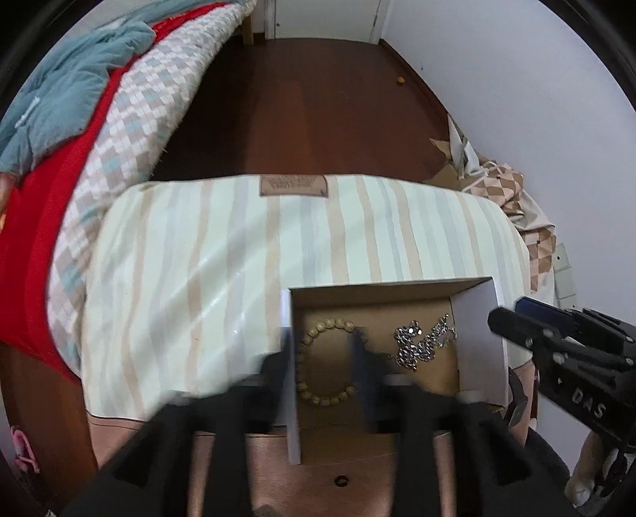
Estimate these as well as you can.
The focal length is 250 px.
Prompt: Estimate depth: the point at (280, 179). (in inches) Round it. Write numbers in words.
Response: ten inches

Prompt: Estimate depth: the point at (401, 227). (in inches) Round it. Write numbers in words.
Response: ten inches

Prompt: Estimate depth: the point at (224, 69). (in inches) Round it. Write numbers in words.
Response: forty-two inches

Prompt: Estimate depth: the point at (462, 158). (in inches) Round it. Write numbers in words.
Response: twenty-six inches

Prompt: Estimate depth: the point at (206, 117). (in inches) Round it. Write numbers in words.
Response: thirty-five inches

